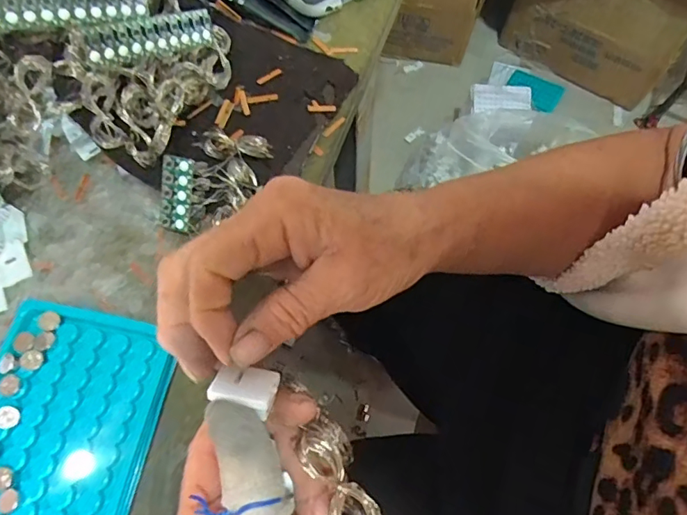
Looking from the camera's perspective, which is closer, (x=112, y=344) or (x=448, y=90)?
(x=112, y=344)

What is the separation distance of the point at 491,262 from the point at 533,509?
11.36 inches

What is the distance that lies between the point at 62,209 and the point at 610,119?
132.9cm

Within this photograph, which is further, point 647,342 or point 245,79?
point 245,79

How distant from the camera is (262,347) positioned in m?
0.212

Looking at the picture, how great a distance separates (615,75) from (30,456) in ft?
4.459

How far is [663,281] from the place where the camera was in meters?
0.277

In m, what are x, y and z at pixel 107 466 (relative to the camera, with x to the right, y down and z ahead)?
(-0.126, 0.111, 0.264)

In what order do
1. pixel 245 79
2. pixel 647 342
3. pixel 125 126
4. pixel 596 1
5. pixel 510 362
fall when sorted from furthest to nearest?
pixel 596 1, pixel 510 362, pixel 245 79, pixel 125 126, pixel 647 342

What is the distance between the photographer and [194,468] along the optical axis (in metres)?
0.217

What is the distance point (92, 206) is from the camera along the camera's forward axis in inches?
13.59

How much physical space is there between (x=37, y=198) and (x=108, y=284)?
0.091 metres

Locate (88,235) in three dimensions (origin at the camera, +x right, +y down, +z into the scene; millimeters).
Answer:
(-173, -15, 337)

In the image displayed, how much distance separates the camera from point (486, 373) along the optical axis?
51.1 centimetres

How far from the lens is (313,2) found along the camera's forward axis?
425mm

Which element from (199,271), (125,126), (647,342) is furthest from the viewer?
(125,126)

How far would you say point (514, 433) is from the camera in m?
0.489

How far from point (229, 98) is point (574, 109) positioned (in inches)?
44.47

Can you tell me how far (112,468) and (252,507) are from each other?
11.6 cm

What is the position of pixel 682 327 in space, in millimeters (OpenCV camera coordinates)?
(175, 36, 256)

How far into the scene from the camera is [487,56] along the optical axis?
4.325ft

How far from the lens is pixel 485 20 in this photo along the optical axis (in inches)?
51.11

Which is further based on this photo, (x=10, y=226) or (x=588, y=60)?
(x=588, y=60)
